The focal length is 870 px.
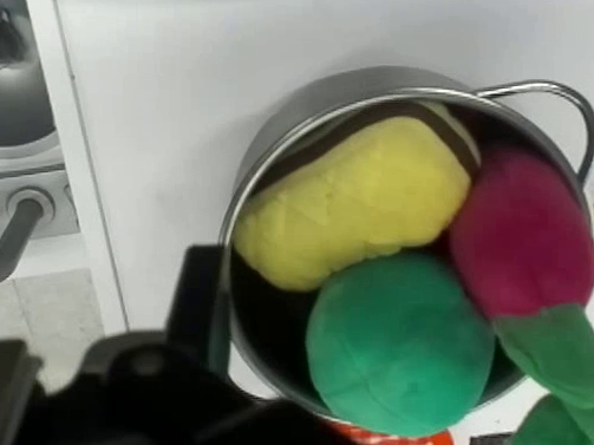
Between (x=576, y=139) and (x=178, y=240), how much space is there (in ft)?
0.505

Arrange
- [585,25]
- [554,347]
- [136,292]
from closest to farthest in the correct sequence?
1. [554,347]
2. [585,25]
3. [136,292]

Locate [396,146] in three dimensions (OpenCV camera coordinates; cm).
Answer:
(3.0, -2.3, 25.9)

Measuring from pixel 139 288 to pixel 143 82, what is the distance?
8.1cm

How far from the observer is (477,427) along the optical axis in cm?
36.7

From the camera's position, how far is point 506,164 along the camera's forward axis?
0.267 meters

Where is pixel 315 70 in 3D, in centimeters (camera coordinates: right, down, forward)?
(0.7, -5.5, 30.8)

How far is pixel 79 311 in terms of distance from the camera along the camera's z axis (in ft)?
4.049

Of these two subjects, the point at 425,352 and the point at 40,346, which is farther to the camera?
the point at 40,346

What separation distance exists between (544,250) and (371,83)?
0.083 metres

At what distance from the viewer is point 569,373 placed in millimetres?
236

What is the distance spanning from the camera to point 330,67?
0.308m

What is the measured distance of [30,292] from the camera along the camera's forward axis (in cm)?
122.0

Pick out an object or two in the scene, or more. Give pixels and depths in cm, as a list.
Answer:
- beetroot plush (526, 229): 25.5 cm
- yellow plush (359, 200): 26.6 cm
- green round plush (399, 346): 26.3 cm

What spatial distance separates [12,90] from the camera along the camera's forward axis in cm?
70.3

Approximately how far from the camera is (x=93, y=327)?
124.4cm

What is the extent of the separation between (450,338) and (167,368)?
0.167 metres

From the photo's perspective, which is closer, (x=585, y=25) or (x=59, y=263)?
(x=585, y=25)
